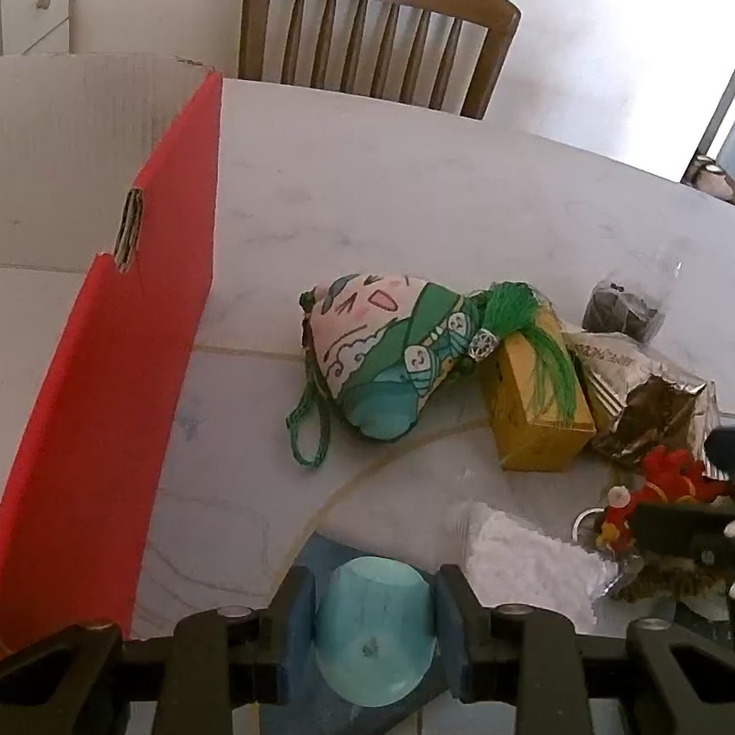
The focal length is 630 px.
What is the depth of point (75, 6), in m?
0.835
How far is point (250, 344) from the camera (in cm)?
26.4
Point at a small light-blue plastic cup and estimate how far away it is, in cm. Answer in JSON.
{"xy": [372, 628], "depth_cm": 13.4}
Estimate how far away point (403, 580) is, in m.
0.142
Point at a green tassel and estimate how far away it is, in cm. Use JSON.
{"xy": [537, 349], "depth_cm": 24.9}
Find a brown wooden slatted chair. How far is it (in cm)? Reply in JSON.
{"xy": [380, 29], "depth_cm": 89.9}
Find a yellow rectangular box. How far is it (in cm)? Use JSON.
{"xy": [537, 408], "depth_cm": 23.0}
